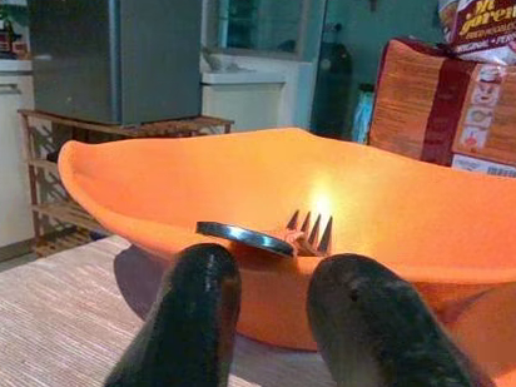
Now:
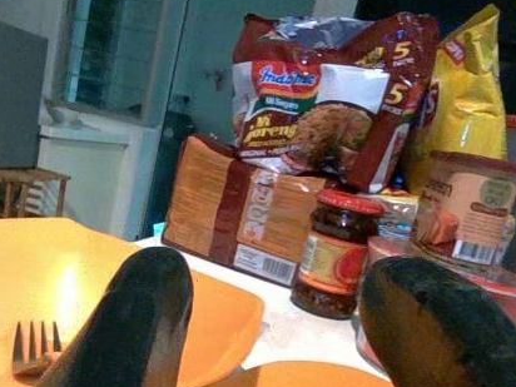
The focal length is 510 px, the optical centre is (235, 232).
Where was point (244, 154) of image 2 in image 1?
[460, 49]
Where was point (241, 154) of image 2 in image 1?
[455, 50]
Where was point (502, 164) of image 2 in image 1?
out of view
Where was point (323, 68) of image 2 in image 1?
out of view
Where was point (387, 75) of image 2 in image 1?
out of view
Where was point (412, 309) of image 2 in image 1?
on the gripper
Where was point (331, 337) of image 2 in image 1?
out of view
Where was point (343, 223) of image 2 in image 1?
out of view
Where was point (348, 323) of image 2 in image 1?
out of view
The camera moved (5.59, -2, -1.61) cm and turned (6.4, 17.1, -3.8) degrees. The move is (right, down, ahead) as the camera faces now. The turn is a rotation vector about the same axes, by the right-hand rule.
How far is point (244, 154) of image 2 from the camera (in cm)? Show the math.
Match in image 1: (460, 49)
Lens distortion: small
Without the rotation = (460, 49) rotated by (-6.4, -17.1, 3.8) degrees = (299, 132)
Disparity in x = 299 − 244 = 55 px
Pixels from centre = 299 − 235 = 64 px
Depth = (focal length × move right − pixels from centre × move ahead) / disparity = (510 × 5.59 − 64 × (-1.61)) / 55 = (2850.9 − (-103.04)) / 55 = 2953.94 / 55 = 53.7 cm
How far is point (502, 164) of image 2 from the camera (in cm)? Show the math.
Match in image 1: out of view, so can't triangulate
Depth ≈ 35.8 cm
